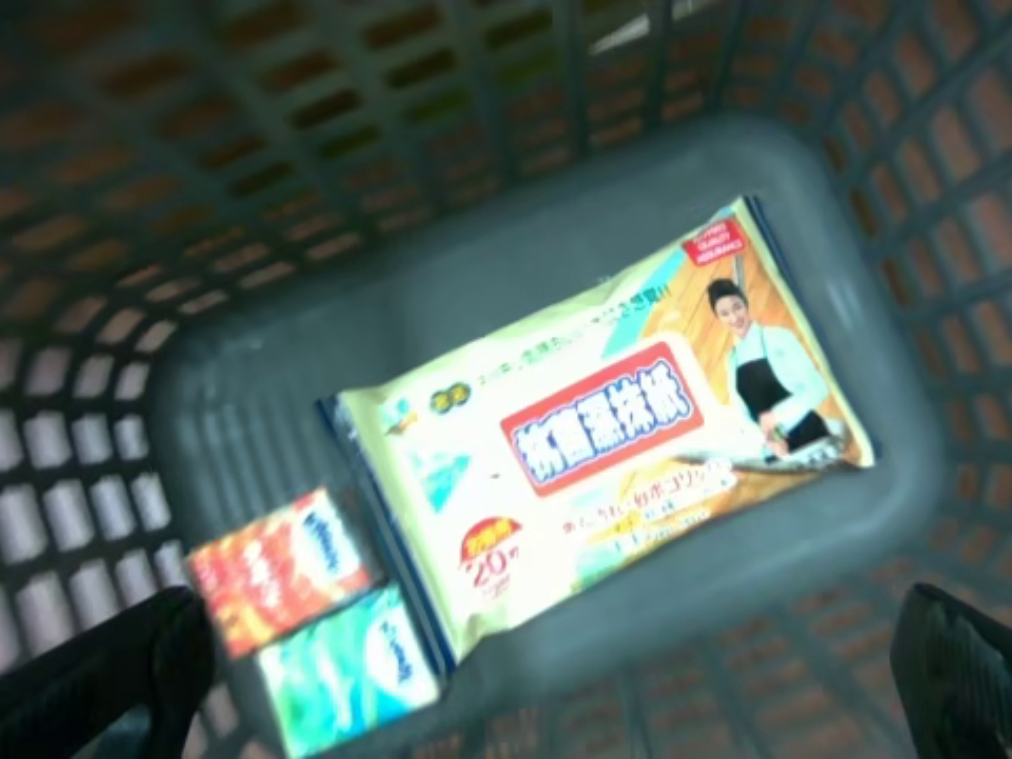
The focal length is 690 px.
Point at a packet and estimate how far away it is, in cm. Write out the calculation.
Pixel: (283, 570)
Endpoints: (256, 522), (305, 620)
Size in the image = sqrt((305 - 256)**2 + (620 - 522)**2) = 110 px
Physical size ~ 5.0 cm
Depth = focal length * physical size / size in the image = 690 * 5.0 / 110 = 31.4 cm
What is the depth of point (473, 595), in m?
0.31
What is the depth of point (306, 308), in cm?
35.4
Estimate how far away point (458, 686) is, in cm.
32.6
